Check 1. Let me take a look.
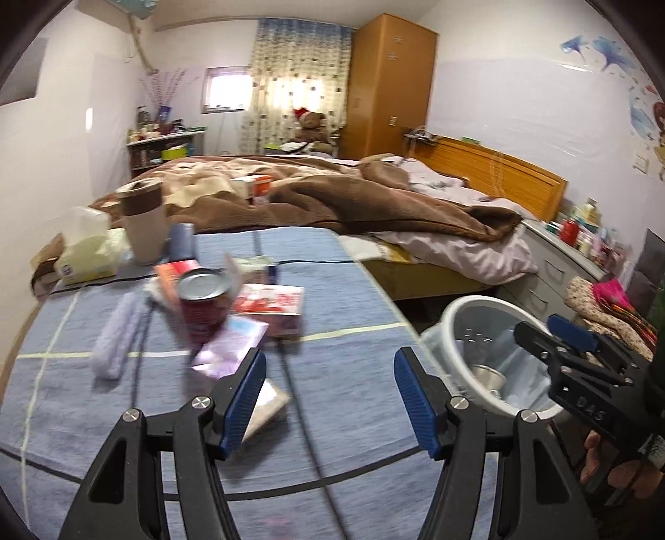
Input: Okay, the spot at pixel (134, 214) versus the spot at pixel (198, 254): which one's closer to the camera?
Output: the spot at pixel (134, 214)
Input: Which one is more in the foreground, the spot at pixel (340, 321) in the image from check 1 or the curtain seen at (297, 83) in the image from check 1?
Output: the spot at pixel (340, 321) in the image from check 1
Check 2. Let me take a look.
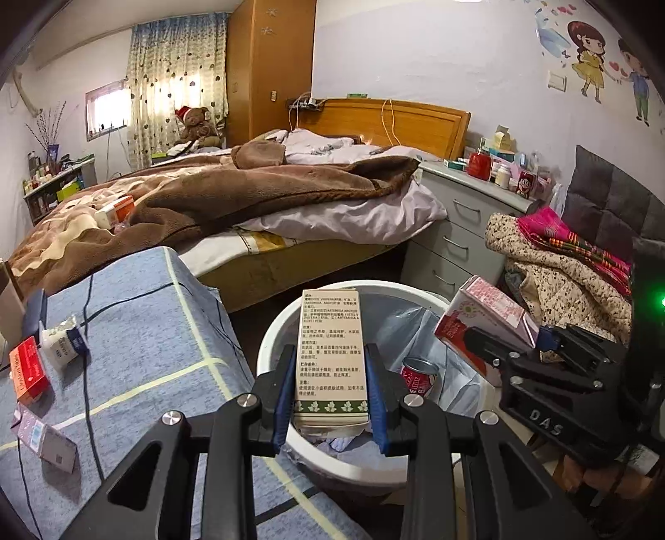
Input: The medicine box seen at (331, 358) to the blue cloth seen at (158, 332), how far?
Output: 9.6 inches
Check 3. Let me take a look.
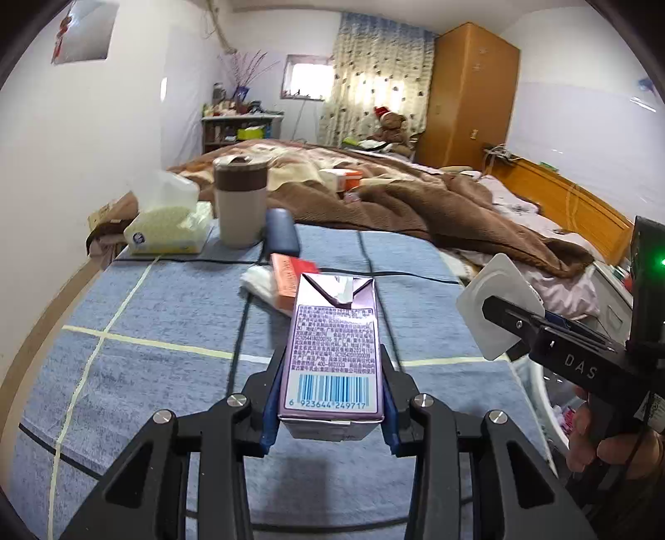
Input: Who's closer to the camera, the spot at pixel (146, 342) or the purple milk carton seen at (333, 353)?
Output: the purple milk carton seen at (333, 353)
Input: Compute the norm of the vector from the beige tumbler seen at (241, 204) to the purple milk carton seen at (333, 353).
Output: 12.3 inches
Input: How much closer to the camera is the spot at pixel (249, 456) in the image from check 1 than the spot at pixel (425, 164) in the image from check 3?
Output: 77.9 inches
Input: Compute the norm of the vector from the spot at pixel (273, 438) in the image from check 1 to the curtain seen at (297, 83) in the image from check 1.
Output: 112.9 inches
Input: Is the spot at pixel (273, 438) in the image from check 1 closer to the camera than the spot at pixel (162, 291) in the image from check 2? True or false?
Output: true
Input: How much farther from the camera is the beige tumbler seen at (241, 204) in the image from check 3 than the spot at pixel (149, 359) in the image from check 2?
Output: 4.9 inches
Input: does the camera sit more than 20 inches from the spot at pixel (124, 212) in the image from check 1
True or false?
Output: false
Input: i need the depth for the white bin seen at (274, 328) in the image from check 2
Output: 10.2 inches
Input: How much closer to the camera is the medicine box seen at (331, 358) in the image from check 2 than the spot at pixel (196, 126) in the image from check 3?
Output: 65.0 inches
